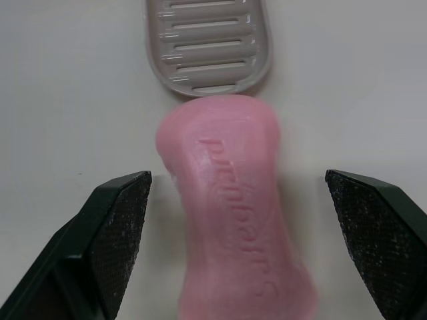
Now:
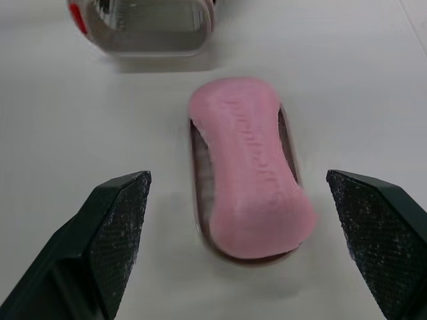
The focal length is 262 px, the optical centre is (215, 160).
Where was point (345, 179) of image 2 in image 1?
on the gripper
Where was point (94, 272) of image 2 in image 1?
on the gripper
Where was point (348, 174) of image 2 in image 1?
on the gripper
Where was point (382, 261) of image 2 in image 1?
on the gripper
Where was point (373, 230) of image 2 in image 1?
on the gripper
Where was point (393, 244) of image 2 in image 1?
on the gripper
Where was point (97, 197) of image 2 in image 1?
on the gripper
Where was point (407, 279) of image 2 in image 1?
on the gripper
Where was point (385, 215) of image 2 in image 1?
on the gripper
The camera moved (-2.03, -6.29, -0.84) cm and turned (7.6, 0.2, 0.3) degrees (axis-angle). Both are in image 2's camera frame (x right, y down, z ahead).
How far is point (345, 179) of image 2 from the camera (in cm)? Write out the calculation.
Match in image 1: it moves with the camera, so can't triangulate
Depth: about 9.0 cm
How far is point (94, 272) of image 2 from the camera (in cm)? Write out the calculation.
Match in image 1: it moves with the camera, so can't triangulate
Depth: about 5.8 cm
